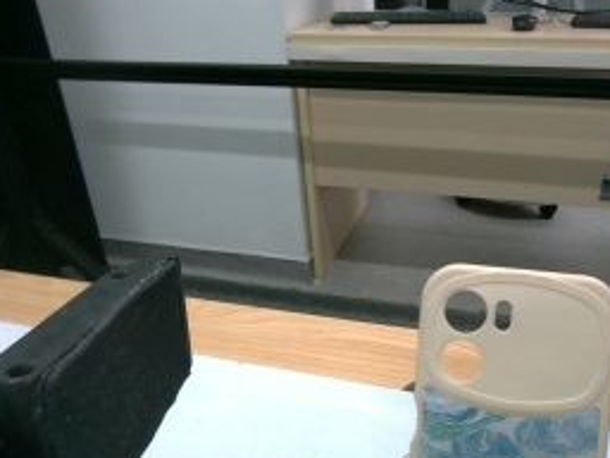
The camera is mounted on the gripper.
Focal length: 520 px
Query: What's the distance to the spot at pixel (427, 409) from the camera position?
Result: 217 millimetres.
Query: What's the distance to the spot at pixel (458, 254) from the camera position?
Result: 1762 millimetres.
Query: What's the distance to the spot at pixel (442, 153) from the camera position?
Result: 1356 millimetres.
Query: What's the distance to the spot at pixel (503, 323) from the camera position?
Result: 221 millimetres.
